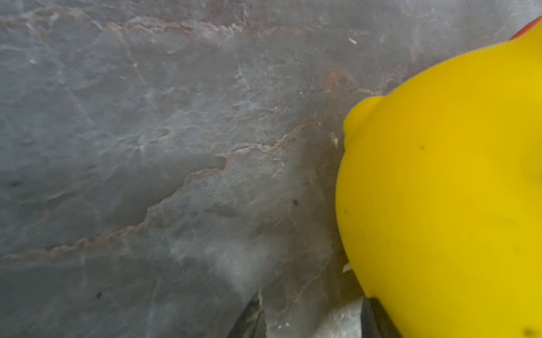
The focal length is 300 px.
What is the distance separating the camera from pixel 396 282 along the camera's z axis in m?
0.081

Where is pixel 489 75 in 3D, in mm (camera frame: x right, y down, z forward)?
(60, -24, 72)

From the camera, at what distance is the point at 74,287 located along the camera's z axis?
94 millimetres

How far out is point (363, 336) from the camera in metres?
0.093

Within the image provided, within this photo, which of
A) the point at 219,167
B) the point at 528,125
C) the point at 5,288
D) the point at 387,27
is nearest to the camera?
the point at 528,125

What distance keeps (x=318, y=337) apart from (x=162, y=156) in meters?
0.092

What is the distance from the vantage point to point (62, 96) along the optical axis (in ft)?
0.308

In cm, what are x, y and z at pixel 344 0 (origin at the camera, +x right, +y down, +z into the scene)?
(3.9, -8.5, 14.8)

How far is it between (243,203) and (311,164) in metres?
0.035

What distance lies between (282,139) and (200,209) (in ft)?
0.137

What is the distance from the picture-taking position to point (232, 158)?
0.379 ft

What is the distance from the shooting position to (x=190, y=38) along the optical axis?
11.1cm

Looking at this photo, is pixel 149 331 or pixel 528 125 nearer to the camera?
pixel 528 125

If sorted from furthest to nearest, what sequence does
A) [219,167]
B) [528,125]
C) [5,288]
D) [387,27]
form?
[387,27] > [219,167] > [5,288] > [528,125]

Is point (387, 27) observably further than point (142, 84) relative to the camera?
Yes

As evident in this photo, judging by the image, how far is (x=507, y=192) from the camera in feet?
0.203

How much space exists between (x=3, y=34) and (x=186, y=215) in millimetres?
68

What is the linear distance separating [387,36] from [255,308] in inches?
5.89

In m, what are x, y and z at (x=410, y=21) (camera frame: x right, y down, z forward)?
(0.090, -0.088, 0.174)

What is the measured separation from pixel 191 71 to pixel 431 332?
4.15 inches

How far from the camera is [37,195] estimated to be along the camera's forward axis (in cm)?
9.1

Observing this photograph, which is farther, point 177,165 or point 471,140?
point 177,165

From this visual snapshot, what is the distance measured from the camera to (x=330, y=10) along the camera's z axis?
0.143 metres
